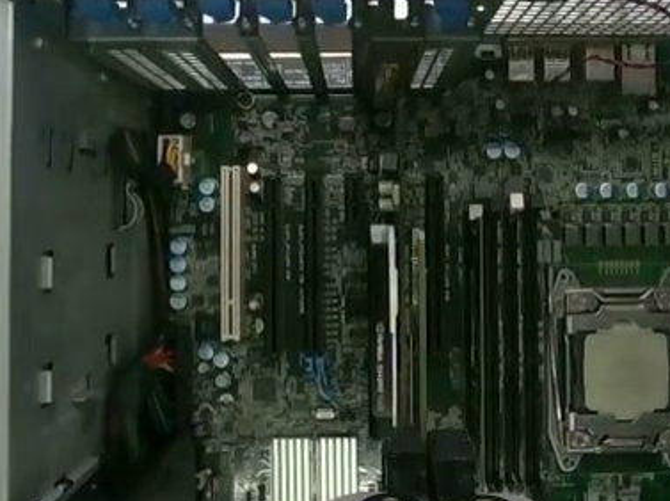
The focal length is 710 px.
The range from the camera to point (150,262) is 35.9 centimetres.
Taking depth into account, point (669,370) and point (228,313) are 22.3 centimetres apart.
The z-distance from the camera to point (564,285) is 35.8 centimetres.
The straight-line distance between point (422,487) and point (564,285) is 24.0 centimetres.
